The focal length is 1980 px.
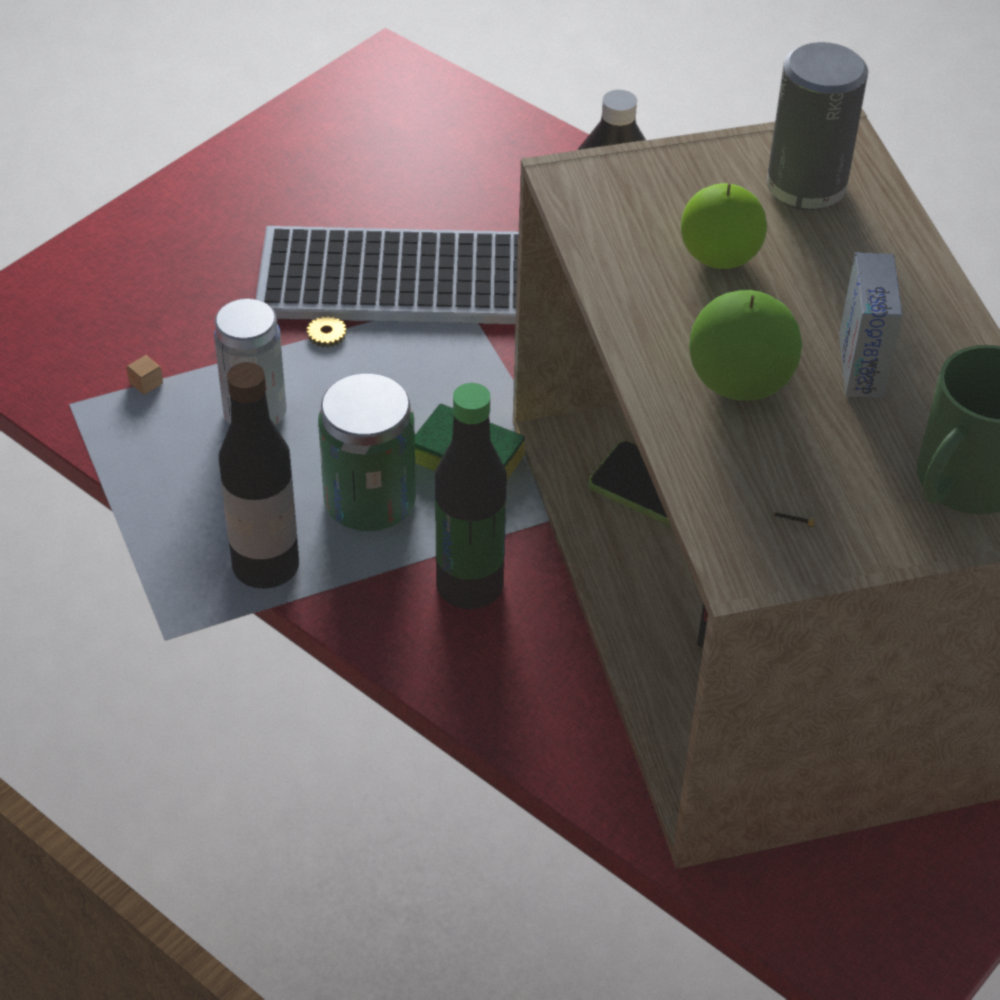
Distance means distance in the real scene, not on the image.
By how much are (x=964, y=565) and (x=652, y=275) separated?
35.8cm

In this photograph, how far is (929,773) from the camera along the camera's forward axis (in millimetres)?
1546

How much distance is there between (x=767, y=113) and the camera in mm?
3540

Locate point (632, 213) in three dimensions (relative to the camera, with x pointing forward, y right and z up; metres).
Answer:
(1.609, 0.108, 0.232)

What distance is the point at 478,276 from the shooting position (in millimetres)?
2001

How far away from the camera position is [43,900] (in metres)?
1.50

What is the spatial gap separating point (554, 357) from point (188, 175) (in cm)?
53.9

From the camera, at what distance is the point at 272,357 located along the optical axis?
71.15 inches

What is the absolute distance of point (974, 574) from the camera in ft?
4.48

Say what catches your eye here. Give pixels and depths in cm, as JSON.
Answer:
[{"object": "jar", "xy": [254, 343], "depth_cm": 178.4}, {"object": "block", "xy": [144, 374], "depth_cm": 188.6}]

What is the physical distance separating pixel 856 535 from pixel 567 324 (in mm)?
492

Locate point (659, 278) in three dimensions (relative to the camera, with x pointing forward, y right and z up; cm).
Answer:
(155.6, 12.5, 17.4)

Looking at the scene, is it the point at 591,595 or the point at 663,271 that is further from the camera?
the point at 591,595

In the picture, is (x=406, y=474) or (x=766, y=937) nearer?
(x=766, y=937)

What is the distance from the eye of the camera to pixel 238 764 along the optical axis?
8.441 feet

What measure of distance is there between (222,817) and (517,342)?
0.98 meters

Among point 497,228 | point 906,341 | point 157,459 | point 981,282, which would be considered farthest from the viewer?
point 981,282

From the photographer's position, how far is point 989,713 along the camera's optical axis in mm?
1503
